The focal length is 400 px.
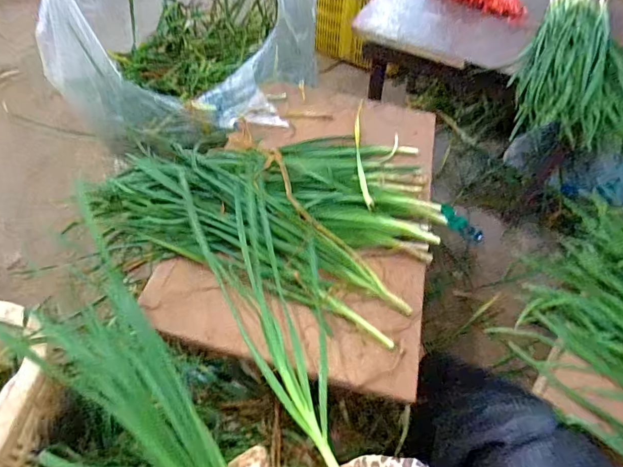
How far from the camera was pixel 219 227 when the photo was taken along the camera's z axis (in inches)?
21.34

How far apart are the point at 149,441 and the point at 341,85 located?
1416 mm

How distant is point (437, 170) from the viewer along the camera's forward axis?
4.116 ft

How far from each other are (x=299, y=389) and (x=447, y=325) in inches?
24.20

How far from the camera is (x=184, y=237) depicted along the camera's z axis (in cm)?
52.9

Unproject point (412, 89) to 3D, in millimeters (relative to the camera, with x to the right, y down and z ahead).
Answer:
(340, -488, 1366)

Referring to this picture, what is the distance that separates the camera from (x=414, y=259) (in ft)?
1.85

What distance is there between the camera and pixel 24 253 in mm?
932

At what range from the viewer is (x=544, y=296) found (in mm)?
478

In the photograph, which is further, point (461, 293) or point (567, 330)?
point (461, 293)

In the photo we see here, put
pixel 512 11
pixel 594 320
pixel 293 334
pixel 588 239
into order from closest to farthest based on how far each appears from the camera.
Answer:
pixel 293 334 < pixel 594 320 < pixel 588 239 < pixel 512 11

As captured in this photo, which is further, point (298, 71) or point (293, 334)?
point (298, 71)

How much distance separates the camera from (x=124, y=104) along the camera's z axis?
0.68 meters

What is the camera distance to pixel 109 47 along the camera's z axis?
82.4 centimetres

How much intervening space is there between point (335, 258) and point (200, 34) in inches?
30.70

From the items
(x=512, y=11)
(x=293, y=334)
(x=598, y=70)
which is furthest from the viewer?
(x=512, y=11)

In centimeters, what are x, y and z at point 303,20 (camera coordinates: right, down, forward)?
(-1.7, -42.5, 80.4)

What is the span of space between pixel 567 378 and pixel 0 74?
1689 mm

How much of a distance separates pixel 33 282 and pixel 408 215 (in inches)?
32.93

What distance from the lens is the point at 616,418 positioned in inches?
16.12

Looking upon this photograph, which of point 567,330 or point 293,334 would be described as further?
point 567,330

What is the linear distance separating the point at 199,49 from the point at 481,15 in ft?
2.14

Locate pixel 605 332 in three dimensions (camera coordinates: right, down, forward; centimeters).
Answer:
(32.7, 11.0, 45.2)
